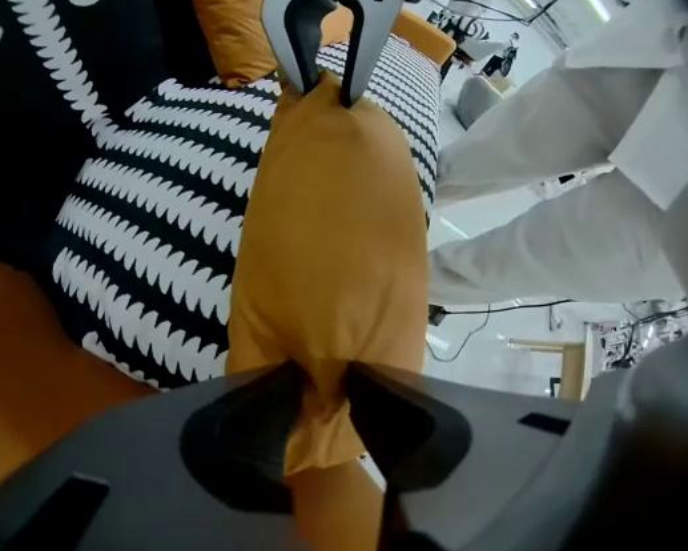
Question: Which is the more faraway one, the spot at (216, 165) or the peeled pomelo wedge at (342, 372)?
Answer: no peeled pomelo wedge in view

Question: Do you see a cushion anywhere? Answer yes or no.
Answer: yes

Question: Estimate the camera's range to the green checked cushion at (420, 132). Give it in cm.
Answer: not in view

